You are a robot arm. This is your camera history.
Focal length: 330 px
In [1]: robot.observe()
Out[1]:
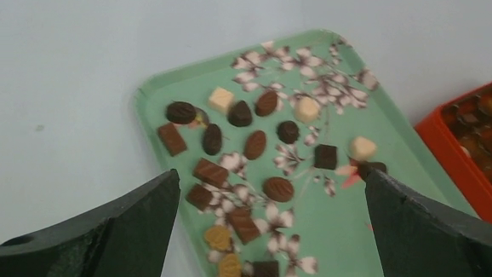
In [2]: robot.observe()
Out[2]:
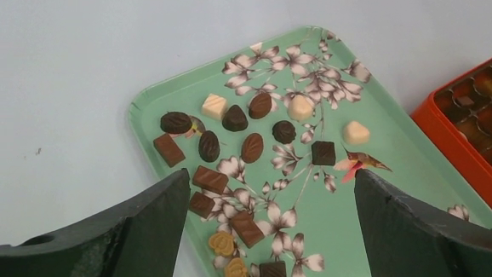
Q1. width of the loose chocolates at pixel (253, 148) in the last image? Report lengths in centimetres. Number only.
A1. 2.5

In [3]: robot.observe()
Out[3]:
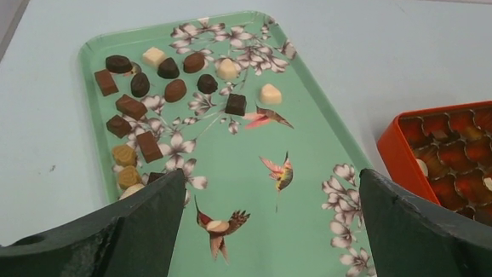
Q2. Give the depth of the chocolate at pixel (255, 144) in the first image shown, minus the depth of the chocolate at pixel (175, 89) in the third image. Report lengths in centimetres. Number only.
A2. -7.2

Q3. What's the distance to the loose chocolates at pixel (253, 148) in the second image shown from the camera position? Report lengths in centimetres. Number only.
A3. 38.3

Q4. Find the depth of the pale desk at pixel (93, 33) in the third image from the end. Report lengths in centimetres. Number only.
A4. 42.7

